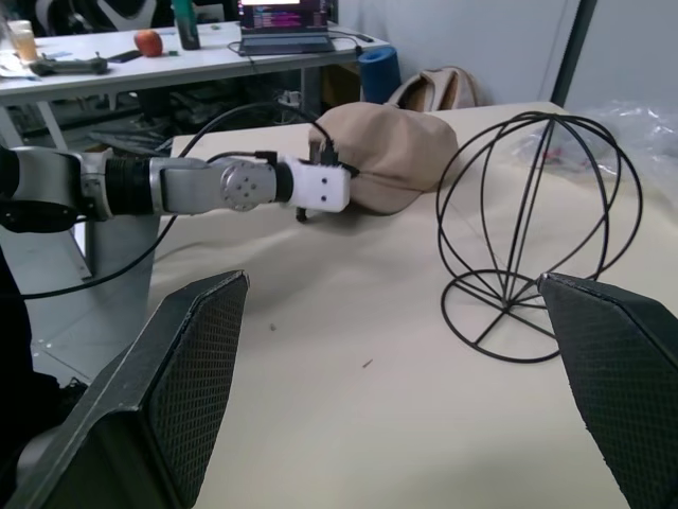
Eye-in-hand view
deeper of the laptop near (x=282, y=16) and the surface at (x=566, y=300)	The laptop near (x=282, y=16)
